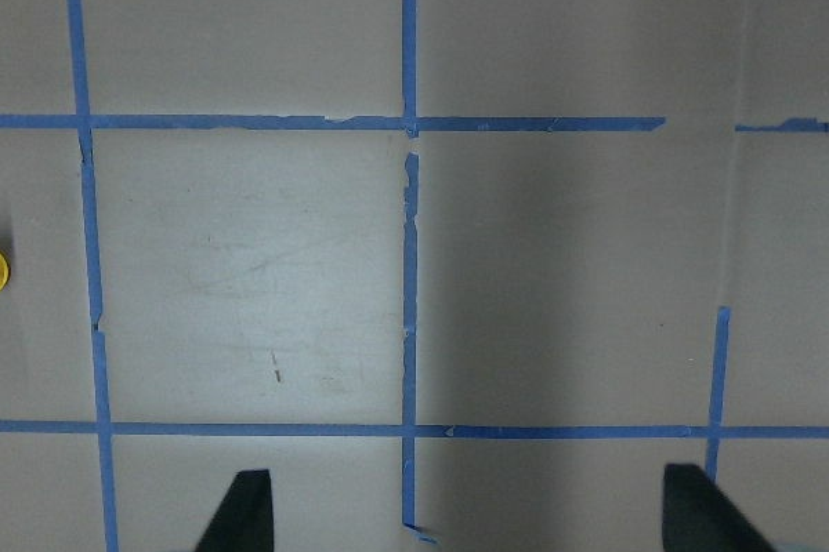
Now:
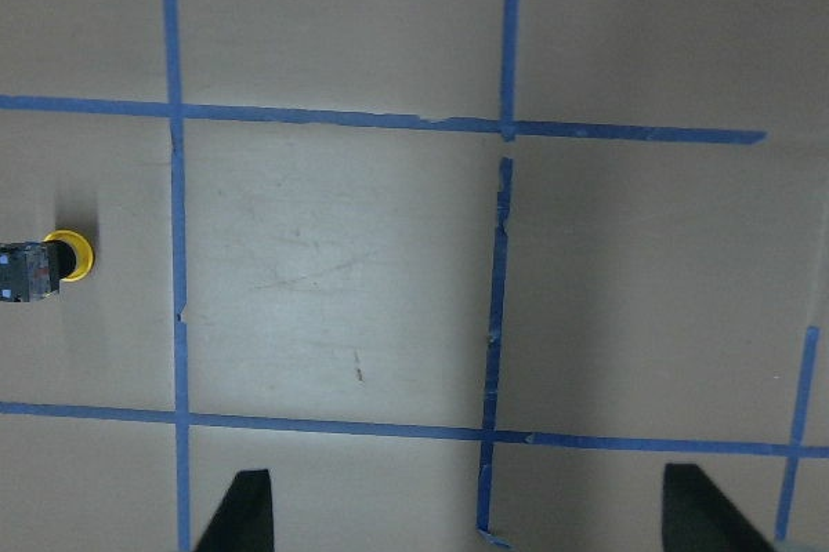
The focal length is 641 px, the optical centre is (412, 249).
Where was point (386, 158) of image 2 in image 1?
[292, 159]
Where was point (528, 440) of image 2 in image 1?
[449, 434]
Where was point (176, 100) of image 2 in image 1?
[84, 111]
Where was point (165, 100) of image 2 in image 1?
[73, 111]
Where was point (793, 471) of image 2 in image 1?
[715, 452]
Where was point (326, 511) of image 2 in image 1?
hidden
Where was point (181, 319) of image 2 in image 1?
[98, 329]
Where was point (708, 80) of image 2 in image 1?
[601, 71]
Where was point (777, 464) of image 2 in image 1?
[698, 446]
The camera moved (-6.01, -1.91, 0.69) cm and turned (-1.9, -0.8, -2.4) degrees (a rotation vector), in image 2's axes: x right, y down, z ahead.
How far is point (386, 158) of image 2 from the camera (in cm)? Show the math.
Same point in image 1: (292, 159)
Lens distortion: small
With the camera's turn undone = (292, 159) rotated by (1.9, 0.8, 2.4) degrees = (305, 133)
Disparity in x = 305 − 386 = -81 px
Pixels from centre = 305 − 412 = -107 px
Depth = (focal length × move right − pixels from centre × move ahead) / disparity = (641 × (-6.01) − (-107) × 0.69) / (-81) = (-3852.41 − (-73.83)) / (-81) = -3778.58 / (-81) = 46.6 cm
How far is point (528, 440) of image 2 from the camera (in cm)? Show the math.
Same point in image 1: (449, 434)
Lens distortion: small
With the camera's turn undone = (449, 434) rotated by (1.9, 0.8, 2.4) degrees = (450, 413)
Disparity in x = 450 − 528 = -78 px
Pixels from centre = 450 − 412 = 38 px
Depth = (focal length × move right − pixels from centre × move ahead) / disparity = (641 × (-6.01) − 38 × 0.69) / (-78) = (-3852.41 − 26.22) / (-78) = -3878.63 / (-78) = 49.7 cm
